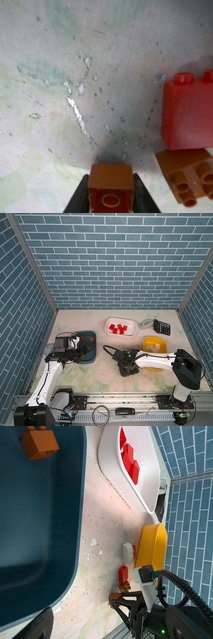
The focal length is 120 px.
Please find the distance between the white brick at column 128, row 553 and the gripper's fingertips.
0.286 metres.
